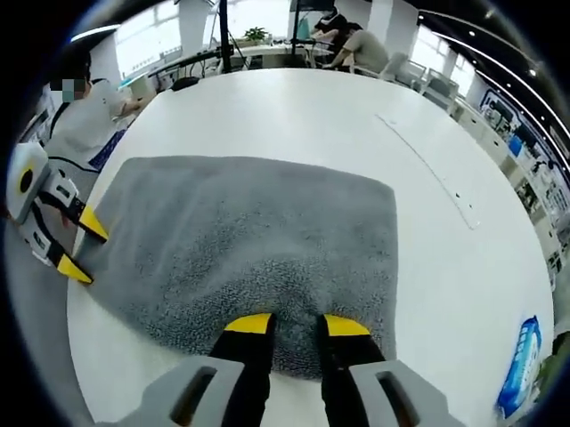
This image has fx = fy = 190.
Ranking the surface at column 435, row 264 and the surface at column 217, row 108 by distance from the camera, which comes out farther?
a. the surface at column 217, row 108 b. the surface at column 435, row 264
a.
Report the depth value at the surface at column 177, row 109.
a. 29.5 centimetres b. 13.4 centimetres
a.
Okay, the surface at column 418, row 294 versus the surface at column 403, row 87: which one's closer to the camera?
a. the surface at column 418, row 294 b. the surface at column 403, row 87
a.
Which would the camera see as farther away: the surface at column 315, row 310 or the surface at column 279, row 223?
a. the surface at column 315, row 310 b. the surface at column 279, row 223
b.
Give me the direct distance from the surface at column 435, row 264 to the surface at column 315, row 310.
a. 6.9 centimetres b. 3.5 centimetres c. 13.7 centimetres d. 1.8 centimetres
c.
